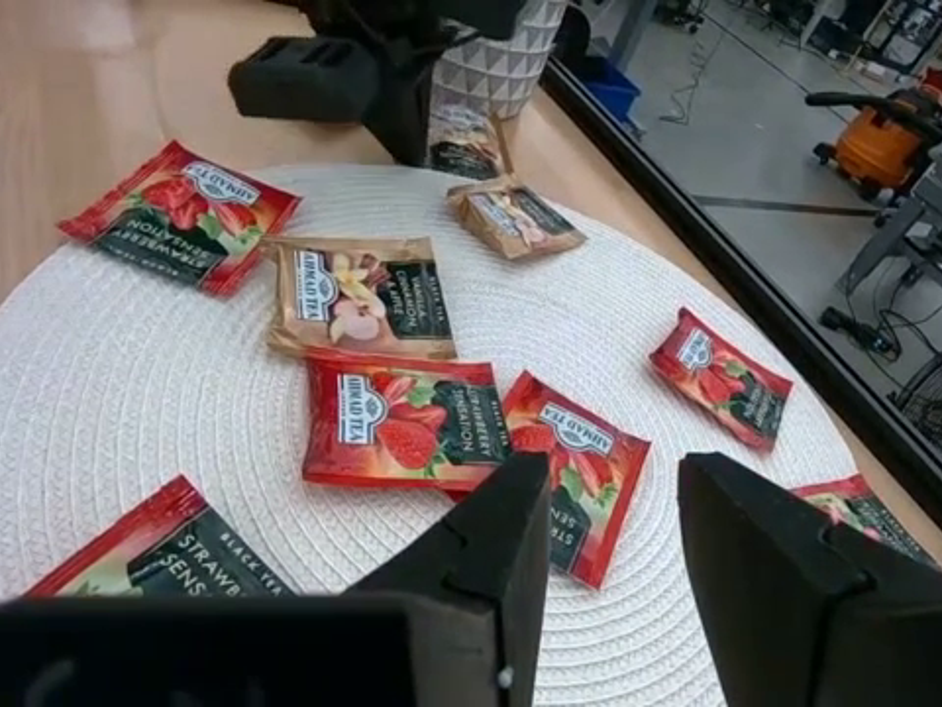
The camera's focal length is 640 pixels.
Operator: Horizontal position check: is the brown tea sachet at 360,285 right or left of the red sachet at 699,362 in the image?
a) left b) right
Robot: a
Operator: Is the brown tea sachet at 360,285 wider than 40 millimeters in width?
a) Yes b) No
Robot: a
